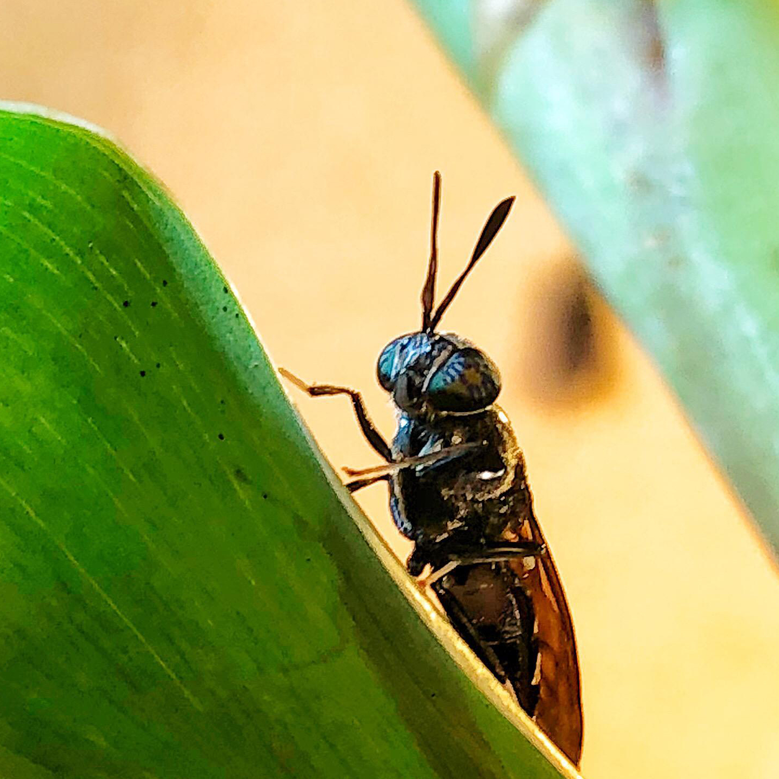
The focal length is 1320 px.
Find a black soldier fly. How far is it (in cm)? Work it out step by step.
Pixel: (473, 505)
Edge pixels: (437, 172), (574, 760)
Size in the image = √((574 − 437)² + (760 − 172)²) = 604 px
Real size ≈ 2.1 cm
Distance = focal length × real size / size in the image = 1320 × 2.1 / 604 = 4.6 cm
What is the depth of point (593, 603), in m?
0.06
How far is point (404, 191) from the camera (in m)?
0.06
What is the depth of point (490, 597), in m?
0.04
